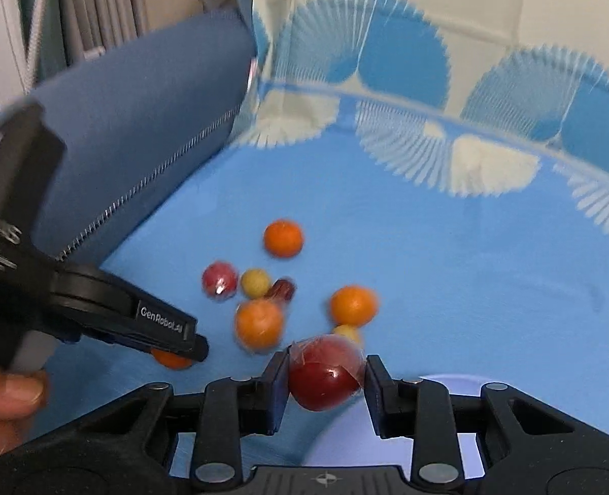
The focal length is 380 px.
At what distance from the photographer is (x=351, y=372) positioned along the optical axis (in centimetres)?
12.7

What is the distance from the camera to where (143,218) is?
408mm

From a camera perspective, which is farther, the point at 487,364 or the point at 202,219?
the point at 202,219

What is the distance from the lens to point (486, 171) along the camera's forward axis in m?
0.44

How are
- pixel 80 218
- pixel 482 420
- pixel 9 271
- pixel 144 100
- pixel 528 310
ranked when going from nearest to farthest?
pixel 482 420 < pixel 9 271 < pixel 528 310 < pixel 80 218 < pixel 144 100

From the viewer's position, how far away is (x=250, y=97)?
541 millimetres

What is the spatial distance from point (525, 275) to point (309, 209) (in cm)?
23.9

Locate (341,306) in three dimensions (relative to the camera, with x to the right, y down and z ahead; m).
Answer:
(0.029, 0.046, 0.293)

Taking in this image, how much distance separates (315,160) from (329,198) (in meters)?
0.08

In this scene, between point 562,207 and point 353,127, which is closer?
point 562,207

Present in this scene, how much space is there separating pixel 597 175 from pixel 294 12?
1.628 feet

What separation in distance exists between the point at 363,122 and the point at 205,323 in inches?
14.35

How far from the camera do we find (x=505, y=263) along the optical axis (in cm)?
34.0

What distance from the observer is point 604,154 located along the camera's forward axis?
15.96 inches

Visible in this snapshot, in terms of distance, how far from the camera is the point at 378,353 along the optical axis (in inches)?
11.38

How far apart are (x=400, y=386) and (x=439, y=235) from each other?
11.93 inches

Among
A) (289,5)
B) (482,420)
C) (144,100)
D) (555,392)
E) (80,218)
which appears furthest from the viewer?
(289,5)

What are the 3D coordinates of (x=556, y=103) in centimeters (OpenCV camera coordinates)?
(33.9, -20.5, 40.7)

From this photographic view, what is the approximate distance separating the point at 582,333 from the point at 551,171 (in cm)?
25.4

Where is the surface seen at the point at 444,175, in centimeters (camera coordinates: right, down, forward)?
(17.1, -9.1, 44.1)

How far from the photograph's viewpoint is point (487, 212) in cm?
39.3

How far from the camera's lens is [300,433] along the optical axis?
0.24 metres
